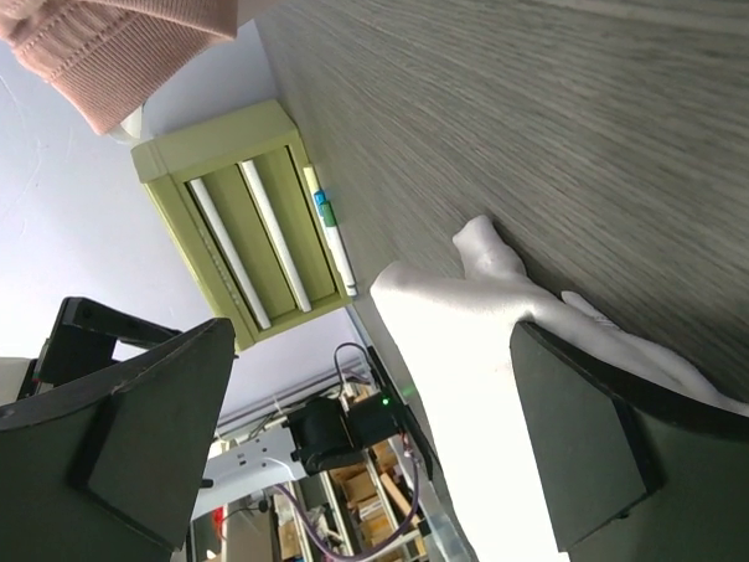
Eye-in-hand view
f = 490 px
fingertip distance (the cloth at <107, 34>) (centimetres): 10.3
